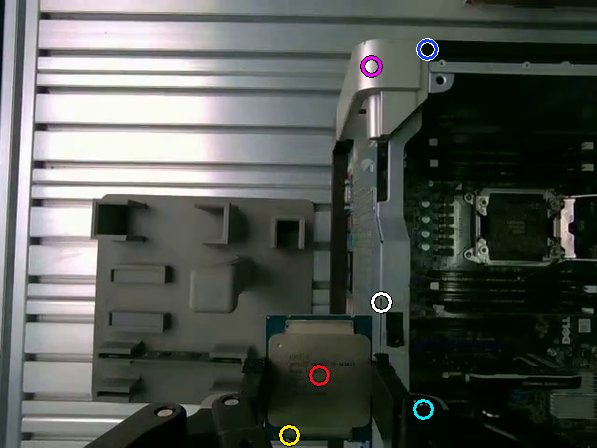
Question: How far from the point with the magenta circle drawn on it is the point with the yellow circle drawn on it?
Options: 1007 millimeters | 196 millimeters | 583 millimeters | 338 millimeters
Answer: 196 millimeters

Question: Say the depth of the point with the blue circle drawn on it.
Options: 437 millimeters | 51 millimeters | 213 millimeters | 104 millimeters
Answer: 213 millimeters

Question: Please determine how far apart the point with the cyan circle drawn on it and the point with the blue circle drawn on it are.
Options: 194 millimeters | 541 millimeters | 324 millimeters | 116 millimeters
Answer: 194 millimeters

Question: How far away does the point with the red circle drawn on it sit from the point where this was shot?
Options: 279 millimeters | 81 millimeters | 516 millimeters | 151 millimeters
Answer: 151 millimeters

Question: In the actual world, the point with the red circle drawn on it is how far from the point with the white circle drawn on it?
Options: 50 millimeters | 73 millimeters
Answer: 73 millimeters

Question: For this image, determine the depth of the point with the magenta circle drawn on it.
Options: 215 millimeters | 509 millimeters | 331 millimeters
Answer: 215 millimeters

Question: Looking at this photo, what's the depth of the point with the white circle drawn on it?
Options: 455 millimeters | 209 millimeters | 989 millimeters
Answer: 209 millimeters

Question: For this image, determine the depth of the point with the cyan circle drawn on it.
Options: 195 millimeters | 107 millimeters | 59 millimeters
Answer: 107 millimeters

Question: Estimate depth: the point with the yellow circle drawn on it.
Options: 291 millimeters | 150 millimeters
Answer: 150 millimeters

